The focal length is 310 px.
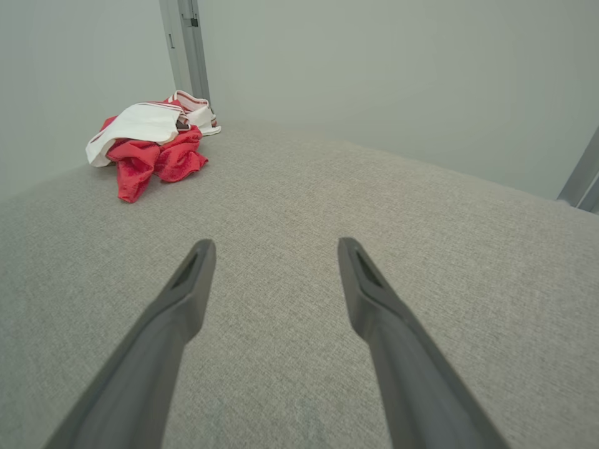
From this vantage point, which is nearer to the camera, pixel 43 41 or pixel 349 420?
pixel 349 420

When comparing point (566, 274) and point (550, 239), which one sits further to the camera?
point (550, 239)

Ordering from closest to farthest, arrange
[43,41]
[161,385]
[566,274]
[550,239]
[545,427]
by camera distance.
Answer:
[161,385] → [545,427] → [566,274] → [550,239] → [43,41]

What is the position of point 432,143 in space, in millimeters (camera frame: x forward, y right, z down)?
(686, 279, -172)

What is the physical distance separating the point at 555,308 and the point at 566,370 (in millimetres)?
48

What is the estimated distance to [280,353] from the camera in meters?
0.189

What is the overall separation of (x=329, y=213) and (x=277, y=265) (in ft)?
0.272

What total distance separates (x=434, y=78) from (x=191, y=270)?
26.66 inches

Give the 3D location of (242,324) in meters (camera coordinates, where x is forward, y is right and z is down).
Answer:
(0.203, -0.038, 0.067)

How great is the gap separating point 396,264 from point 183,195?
0.223 metres

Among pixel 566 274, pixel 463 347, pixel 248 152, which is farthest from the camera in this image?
pixel 248 152

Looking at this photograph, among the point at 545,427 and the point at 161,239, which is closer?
the point at 545,427

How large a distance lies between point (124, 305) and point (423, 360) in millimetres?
218

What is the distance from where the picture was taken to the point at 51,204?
322 mm

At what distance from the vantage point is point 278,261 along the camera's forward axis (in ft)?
0.808

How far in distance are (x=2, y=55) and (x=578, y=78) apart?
3.303 ft

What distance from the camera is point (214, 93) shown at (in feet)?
3.217

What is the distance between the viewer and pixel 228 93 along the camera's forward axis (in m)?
0.946

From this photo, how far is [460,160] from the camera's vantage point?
0.671m

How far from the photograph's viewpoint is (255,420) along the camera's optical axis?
16.2 cm

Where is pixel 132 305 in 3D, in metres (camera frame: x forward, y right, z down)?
(0.217, -0.124, 0.061)

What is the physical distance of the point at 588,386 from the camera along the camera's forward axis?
0.177m

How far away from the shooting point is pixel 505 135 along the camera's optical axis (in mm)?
605
